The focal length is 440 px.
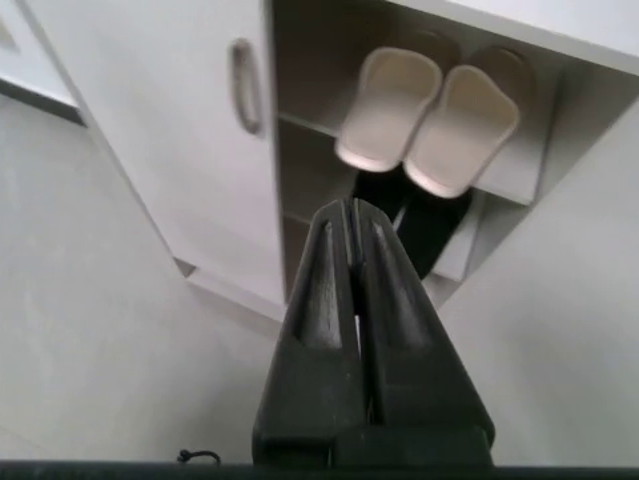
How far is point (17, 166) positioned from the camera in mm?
1176

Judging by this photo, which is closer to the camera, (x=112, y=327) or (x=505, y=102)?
(x=505, y=102)

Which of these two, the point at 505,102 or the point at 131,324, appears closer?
the point at 505,102

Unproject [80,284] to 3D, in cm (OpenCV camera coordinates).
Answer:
(-56.9, 10.6, 103.2)

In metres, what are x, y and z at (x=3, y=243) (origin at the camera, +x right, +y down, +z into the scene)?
(-0.794, 0.008, 1.085)

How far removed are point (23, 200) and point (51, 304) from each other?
0.319 metres

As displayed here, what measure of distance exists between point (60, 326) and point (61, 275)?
0.124 meters

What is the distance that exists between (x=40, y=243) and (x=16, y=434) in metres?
0.438

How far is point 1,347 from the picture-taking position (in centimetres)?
99.8

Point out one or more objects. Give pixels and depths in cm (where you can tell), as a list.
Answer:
- white slippers (462, 131)
- open door (615, 307)
- black slippers (429, 228): 66.1 cm

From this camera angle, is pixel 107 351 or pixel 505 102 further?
pixel 107 351

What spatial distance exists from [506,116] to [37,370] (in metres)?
1.069

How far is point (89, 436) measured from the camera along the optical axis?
3.040 ft

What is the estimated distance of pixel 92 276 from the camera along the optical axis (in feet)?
3.409

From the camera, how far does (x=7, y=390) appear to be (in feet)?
3.167

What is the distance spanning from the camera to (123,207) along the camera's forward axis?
111.8 centimetres

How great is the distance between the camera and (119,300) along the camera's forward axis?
101.3 cm

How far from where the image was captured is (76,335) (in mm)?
989
